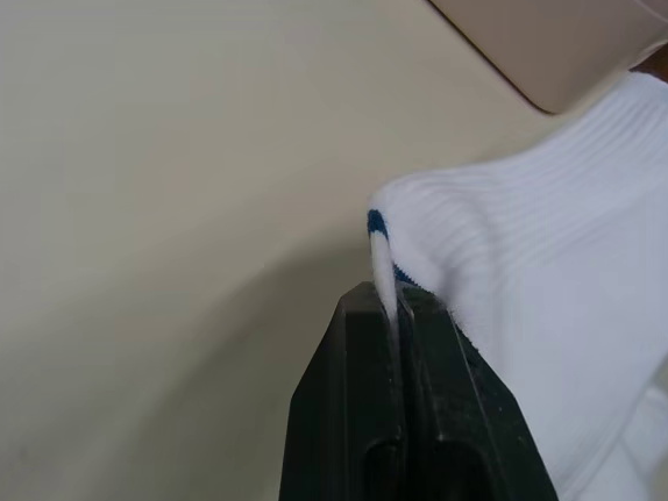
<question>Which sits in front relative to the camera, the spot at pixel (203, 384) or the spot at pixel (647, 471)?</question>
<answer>spot at pixel (203, 384)</answer>
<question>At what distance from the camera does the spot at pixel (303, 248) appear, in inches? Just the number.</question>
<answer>7.8</answer>
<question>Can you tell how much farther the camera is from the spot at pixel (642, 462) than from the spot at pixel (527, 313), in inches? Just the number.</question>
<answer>2.7</answer>
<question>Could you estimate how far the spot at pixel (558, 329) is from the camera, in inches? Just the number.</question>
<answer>4.8</answer>
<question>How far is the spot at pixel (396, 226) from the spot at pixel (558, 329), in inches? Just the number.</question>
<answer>2.4</answer>
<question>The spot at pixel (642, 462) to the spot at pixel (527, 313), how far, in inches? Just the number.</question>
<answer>5.0</answer>
